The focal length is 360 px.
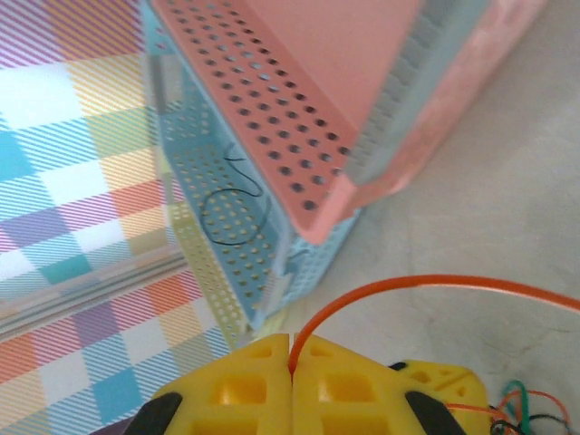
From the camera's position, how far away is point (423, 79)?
108mm

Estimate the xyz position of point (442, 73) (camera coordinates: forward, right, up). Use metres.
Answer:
(0.111, 0.049, 0.046)

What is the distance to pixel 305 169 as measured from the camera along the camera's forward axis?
0.232 m

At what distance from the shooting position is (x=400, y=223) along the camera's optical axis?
0.256 metres

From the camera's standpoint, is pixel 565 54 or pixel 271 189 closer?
pixel 565 54

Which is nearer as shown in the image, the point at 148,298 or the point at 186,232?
the point at 186,232

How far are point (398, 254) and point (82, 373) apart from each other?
2.668ft

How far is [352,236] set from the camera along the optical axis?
0.313 meters

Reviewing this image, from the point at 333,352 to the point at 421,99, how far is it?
0.283 ft

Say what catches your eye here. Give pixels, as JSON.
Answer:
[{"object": "thin orange cable", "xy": [435, 280]}]

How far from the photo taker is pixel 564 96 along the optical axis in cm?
14.6

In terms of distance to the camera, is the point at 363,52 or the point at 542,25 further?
the point at 363,52

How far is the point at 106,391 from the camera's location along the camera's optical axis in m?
0.777

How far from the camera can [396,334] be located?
11.97 inches

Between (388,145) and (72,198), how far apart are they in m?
0.630

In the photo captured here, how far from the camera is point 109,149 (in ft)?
1.857

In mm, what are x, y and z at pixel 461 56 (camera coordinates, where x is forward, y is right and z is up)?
(130, 65, 60)

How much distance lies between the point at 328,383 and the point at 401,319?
241 mm
